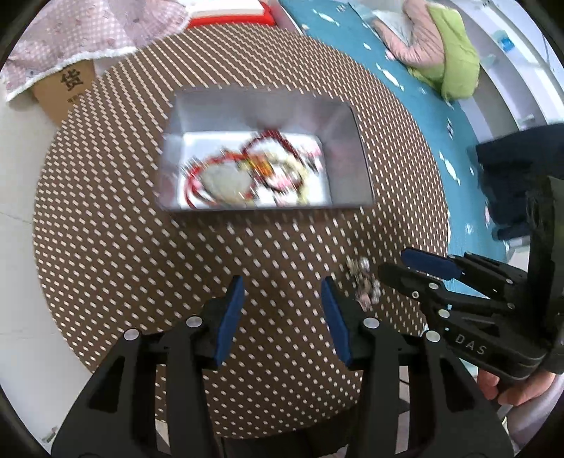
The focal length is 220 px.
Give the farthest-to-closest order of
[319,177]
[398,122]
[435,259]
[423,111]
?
[423,111]
[398,122]
[319,177]
[435,259]

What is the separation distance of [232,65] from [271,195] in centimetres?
16.7

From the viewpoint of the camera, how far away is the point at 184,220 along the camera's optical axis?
0.499ft

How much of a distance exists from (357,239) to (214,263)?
124 millimetres

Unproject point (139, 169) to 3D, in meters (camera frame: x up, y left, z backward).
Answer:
(0.050, 0.120, -0.148)

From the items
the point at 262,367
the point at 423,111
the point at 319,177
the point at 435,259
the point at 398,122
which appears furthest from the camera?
the point at 423,111

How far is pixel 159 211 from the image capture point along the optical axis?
0.148 meters

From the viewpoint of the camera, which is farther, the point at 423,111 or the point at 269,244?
the point at 423,111

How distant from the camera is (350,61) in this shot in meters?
0.245

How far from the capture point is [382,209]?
202mm

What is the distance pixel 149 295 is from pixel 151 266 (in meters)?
0.022

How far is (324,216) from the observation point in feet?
0.599

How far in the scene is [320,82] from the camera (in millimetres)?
216

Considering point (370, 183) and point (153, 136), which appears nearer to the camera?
point (370, 183)

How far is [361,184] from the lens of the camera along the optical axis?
5.34 inches

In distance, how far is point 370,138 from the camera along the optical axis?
0.217 m

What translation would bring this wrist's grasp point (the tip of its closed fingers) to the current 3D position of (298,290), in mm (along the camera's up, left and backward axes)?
(-14, -13, -35)

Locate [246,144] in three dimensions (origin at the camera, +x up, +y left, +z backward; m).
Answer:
(0.070, 0.030, -0.171)

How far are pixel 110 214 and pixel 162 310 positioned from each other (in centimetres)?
8.8

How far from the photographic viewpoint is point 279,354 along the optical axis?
0.498ft

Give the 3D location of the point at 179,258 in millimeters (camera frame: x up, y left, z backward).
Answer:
(-23, 76, -147)

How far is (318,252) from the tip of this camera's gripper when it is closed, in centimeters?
5.6

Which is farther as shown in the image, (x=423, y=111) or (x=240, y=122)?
(x=423, y=111)

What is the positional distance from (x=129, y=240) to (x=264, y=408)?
0.587 ft

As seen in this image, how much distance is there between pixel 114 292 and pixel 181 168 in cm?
11.4

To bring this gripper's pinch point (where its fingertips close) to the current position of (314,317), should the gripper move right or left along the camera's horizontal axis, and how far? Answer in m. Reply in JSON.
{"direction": "right", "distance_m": 0.026}

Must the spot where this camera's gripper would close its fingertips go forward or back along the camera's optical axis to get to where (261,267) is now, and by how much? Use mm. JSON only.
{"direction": "forward", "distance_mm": 31}
